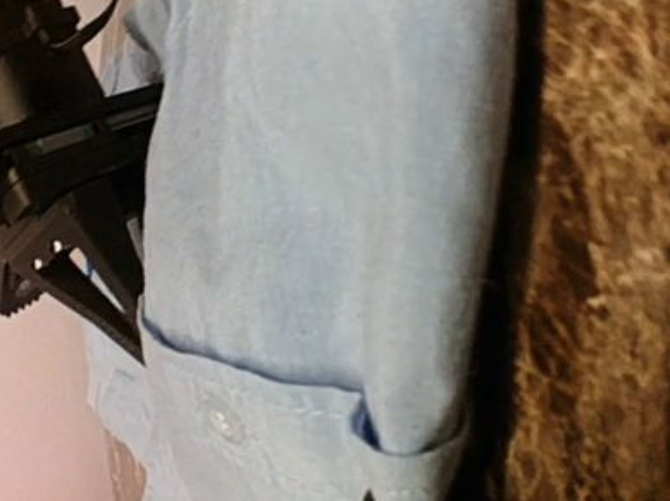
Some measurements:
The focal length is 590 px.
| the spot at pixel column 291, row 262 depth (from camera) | 0.12m |
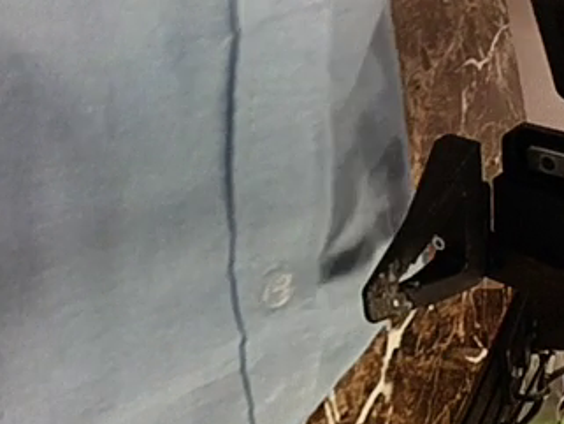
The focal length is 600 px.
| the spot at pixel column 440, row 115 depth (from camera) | 0.38m |
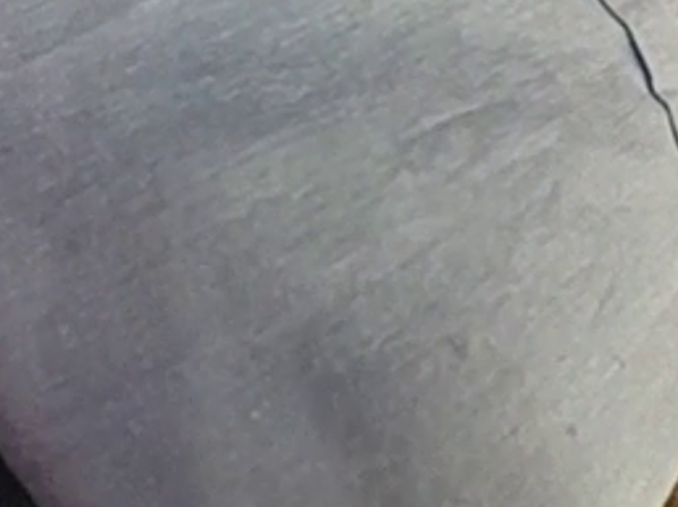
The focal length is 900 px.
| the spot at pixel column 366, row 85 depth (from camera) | 0.12m |
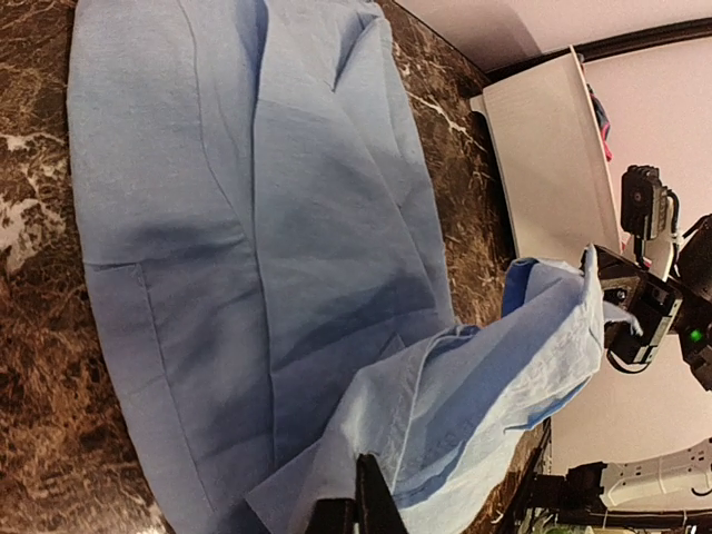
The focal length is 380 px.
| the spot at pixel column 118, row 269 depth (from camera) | 0.13m |
